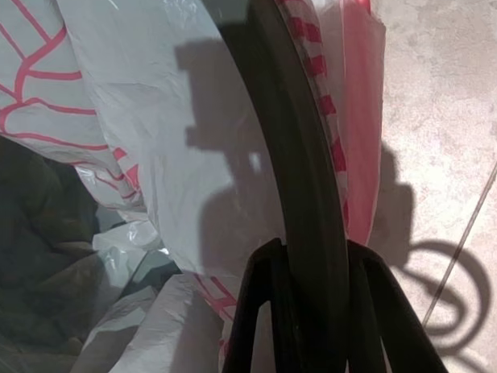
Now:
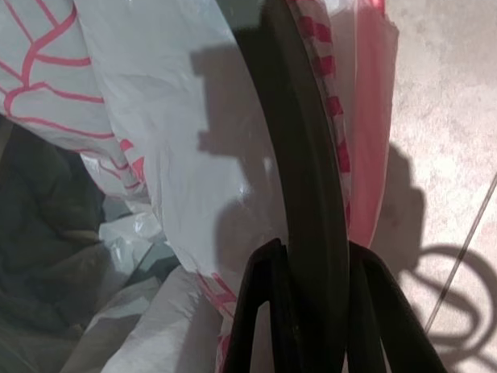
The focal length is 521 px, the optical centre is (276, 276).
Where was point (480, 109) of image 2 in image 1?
[470, 122]
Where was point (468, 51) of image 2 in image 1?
[458, 65]
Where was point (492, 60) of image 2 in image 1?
[482, 74]
